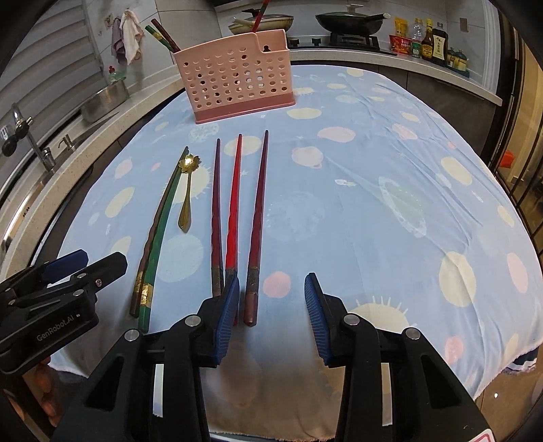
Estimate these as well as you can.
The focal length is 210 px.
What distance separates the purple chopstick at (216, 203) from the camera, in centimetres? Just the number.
19.2
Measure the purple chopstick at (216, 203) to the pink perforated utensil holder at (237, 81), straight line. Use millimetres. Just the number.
238
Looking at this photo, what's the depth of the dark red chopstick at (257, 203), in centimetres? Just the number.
18.5
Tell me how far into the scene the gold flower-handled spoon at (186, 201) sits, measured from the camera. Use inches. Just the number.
8.0
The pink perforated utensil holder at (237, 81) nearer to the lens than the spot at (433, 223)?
No
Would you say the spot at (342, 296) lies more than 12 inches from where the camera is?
No
